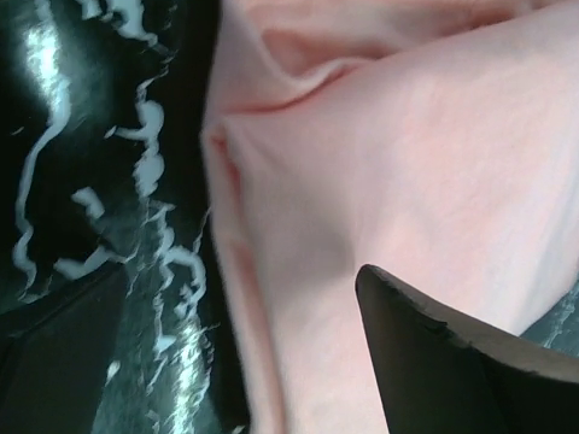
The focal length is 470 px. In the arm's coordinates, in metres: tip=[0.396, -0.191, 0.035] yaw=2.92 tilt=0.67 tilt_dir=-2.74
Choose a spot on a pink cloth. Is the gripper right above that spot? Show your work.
Pink cloth: pixel (419, 83)
Spot straight below the gripper: (221, 264)
Error right in the image ≈ 0.058 m
Error up in the image ≈ 0.056 m
Image right, in the arm's axes = (cos(yaw), sin(yaw)) = (cos(2.92), sin(2.92)) = (-0.976, 0.220)
Image up, in the arm's axes = (-sin(yaw), cos(yaw)) = (-0.220, -0.976)
Move = error right × image right + error up × image up = 0.058 × (-0.976, 0.220) + 0.056 × (-0.220, -0.976) = (-0.069, -0.042) m
New position = tip + move = (0.396, -0.191) + (-0.069, -0.042) = (0.327, -0.233) m
Length of the move = √((-0.069)² + (-0.042)²) = 0.081 m
Lined up (within 0.02 m)? 0.081 ≥ 0.02, so no
